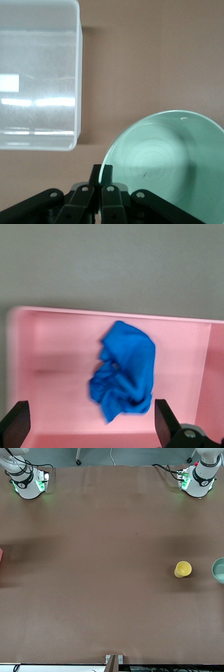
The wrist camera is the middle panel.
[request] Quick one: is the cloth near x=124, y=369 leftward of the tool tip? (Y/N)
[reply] N
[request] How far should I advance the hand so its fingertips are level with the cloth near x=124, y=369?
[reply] The along-axis distance from the fingertips to the cloth near x=124, y=369 works out to 17.1cm.
